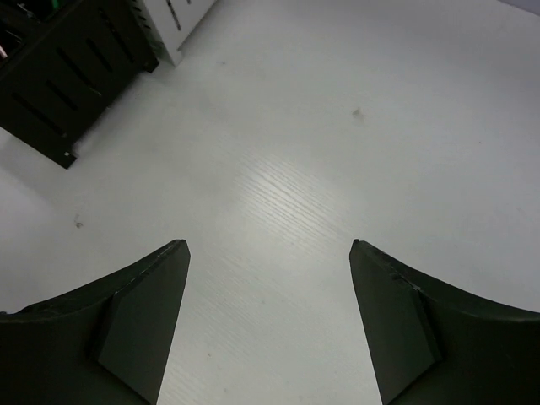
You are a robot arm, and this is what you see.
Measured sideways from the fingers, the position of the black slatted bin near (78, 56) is 20.3 centimeters to the left.
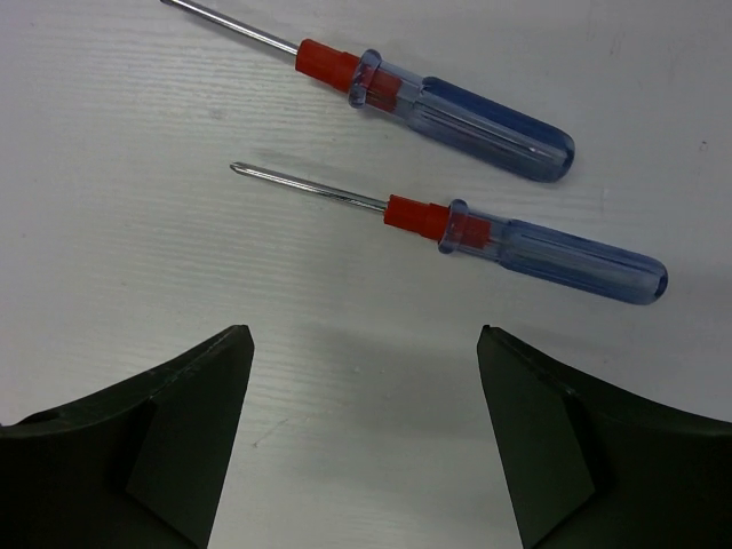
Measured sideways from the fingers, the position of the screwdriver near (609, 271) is 8.7 centimeters to the right.
